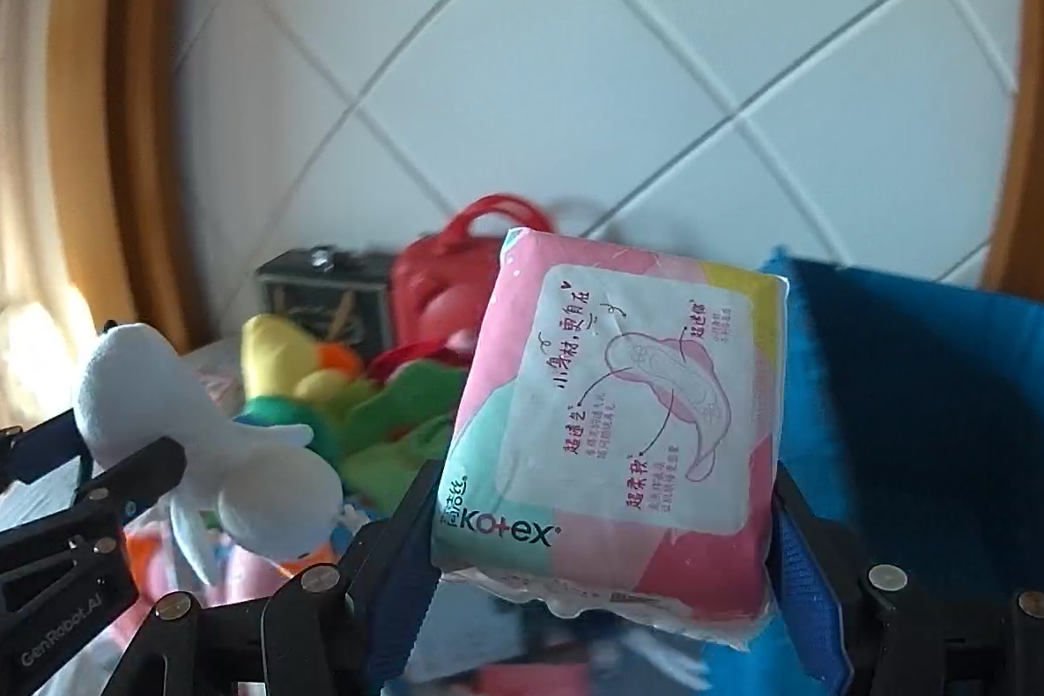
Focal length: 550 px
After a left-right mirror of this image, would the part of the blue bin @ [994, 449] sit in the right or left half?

left

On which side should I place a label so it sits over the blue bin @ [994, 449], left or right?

right

